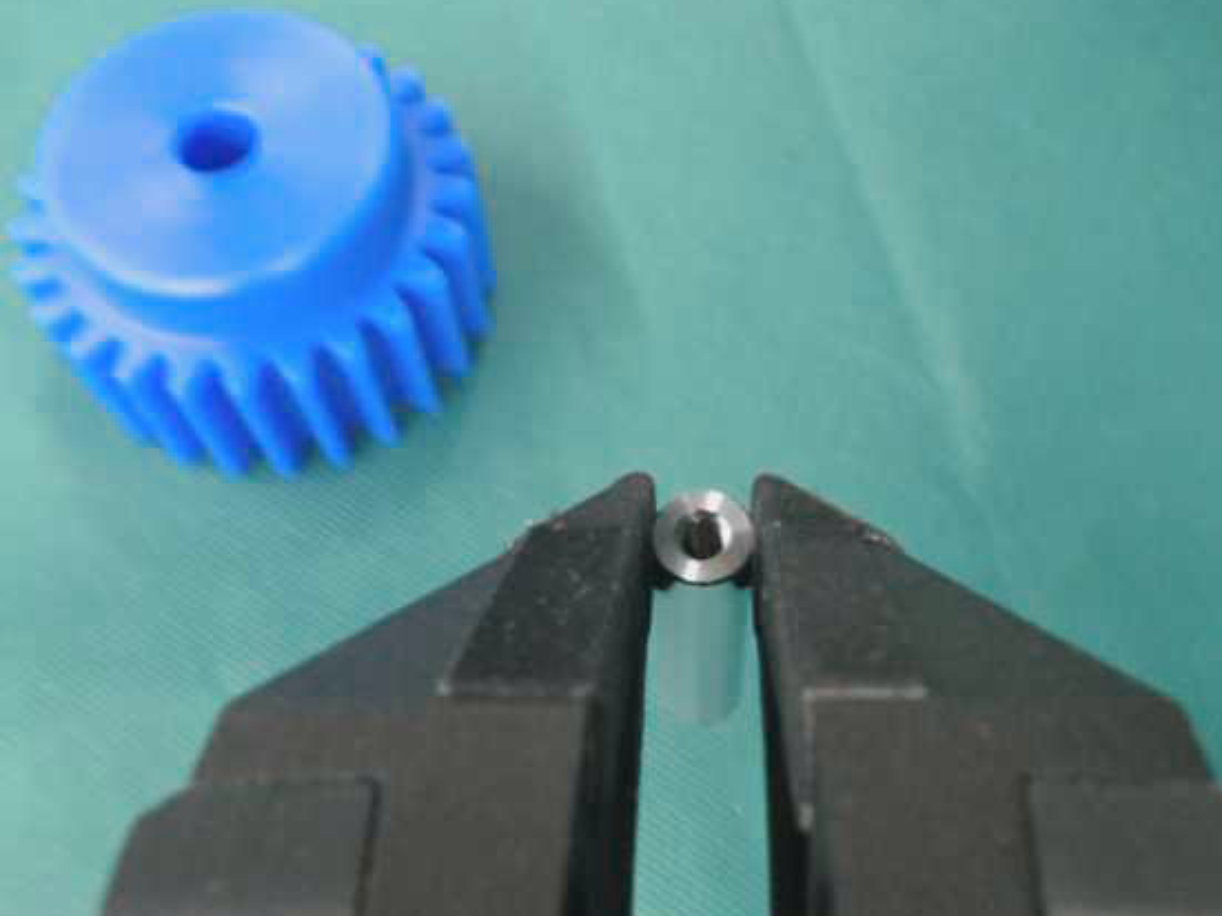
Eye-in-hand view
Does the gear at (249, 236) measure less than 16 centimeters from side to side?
yes

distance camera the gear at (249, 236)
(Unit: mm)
227 millimeters

